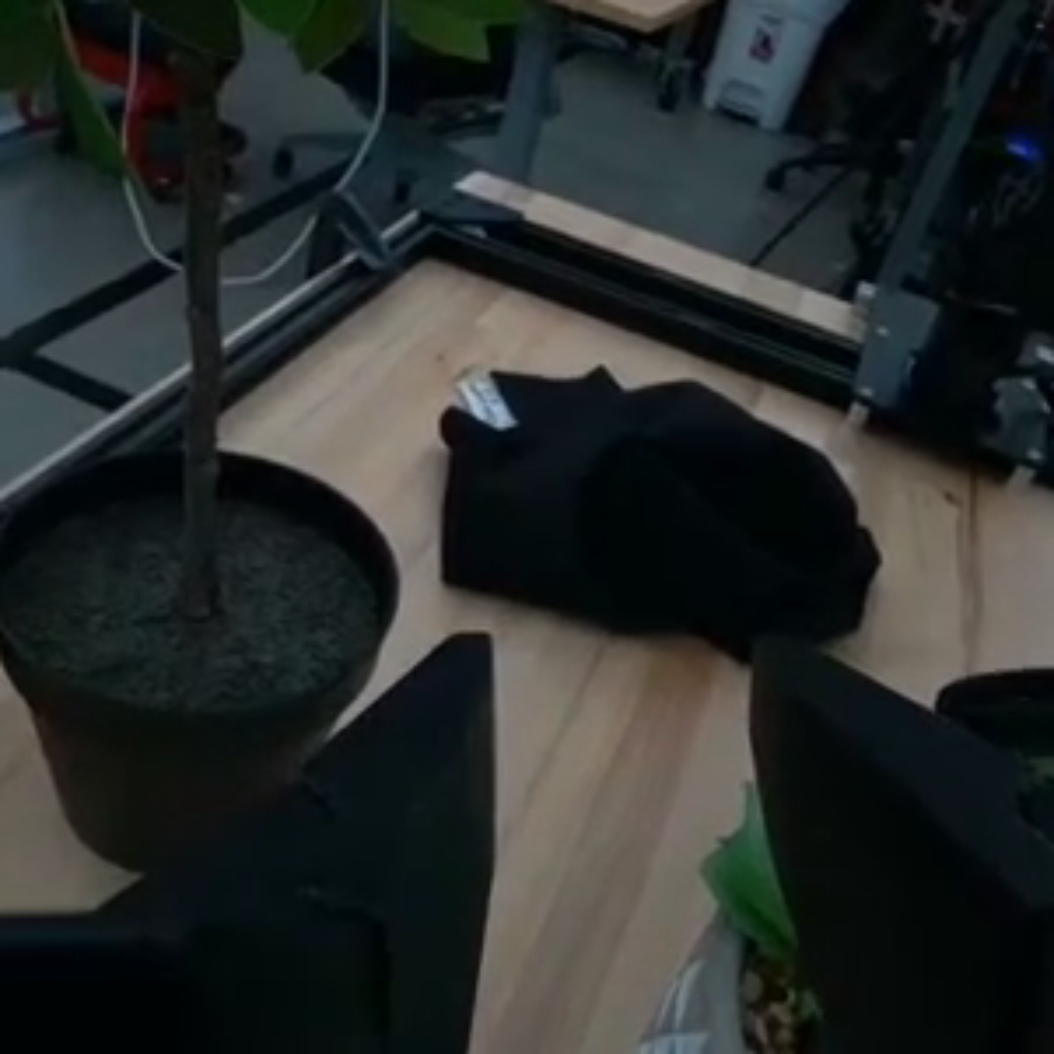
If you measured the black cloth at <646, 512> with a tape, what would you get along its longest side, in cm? 21.1 cm
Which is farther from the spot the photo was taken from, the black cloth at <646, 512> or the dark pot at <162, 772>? the black cloth
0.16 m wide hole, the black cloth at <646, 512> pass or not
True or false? true
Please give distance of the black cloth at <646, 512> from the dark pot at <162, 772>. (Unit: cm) 25.4 cm
